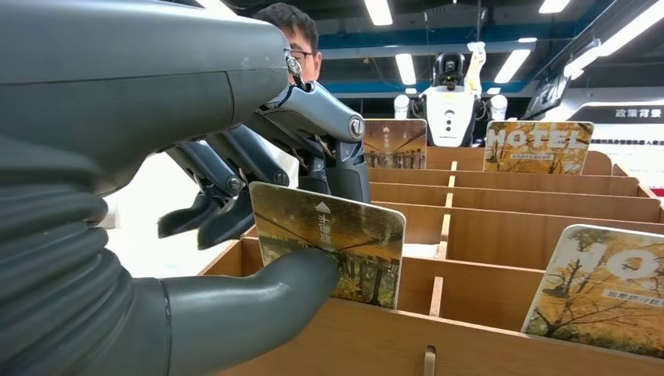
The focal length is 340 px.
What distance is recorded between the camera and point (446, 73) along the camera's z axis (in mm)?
2118

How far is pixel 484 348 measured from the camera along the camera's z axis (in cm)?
11.1

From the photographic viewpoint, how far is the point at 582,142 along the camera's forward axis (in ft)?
0.66

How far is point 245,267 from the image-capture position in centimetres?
18.8

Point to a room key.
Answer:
(329,251)

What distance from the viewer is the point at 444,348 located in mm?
115

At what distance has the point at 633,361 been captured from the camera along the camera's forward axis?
0.10 metres

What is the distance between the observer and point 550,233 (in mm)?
173

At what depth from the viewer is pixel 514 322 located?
13.7cm
